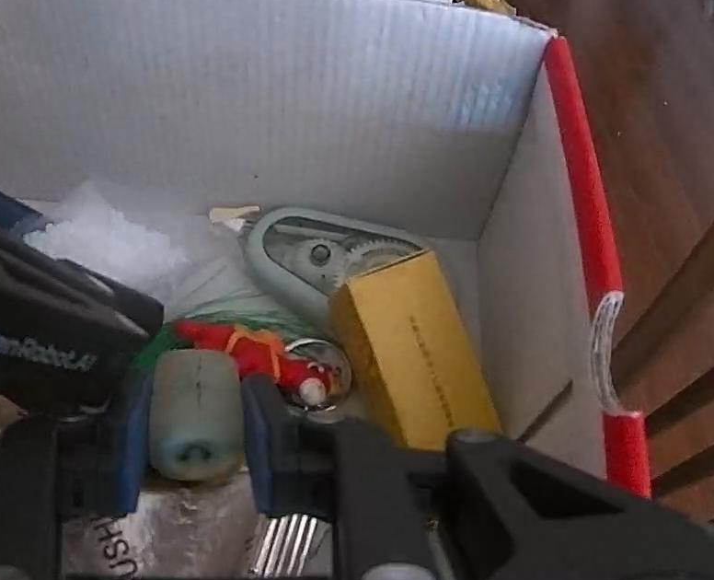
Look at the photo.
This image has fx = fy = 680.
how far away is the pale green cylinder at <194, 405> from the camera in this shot 13.1cm
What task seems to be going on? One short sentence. A robot gripper is picking up or placing a small object in a box of assorted items.
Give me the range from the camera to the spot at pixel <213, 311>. 24.4cm
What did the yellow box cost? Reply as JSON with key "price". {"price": "can't tell from the photo"}
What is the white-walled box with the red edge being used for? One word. Storage
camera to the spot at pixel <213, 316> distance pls 24.1cm
